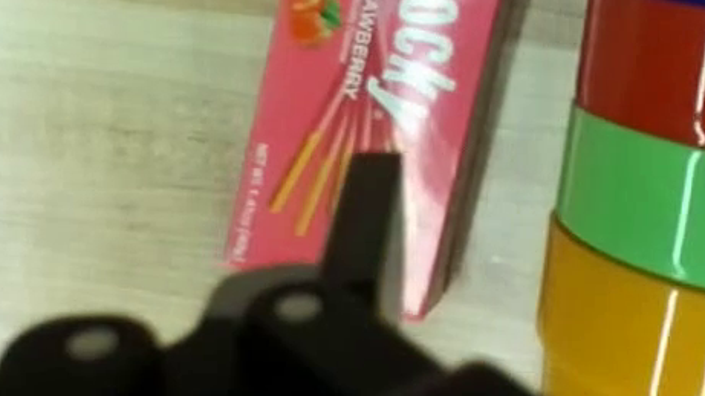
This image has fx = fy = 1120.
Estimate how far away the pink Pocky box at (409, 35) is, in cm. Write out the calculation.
Actual size: about 6.1 cm
Edge pixels: (279, 8), (499, 54)
Size in the image = sqrt((499 - 279)^2 + (54 - 8)^2) = 225 px
Depth = focal length * actual size / size in the image = 1120 * 6.1 / 225 = 30.4 cm
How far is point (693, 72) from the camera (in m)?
0.205
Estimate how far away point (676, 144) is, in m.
0.207
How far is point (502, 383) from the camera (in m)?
0.096
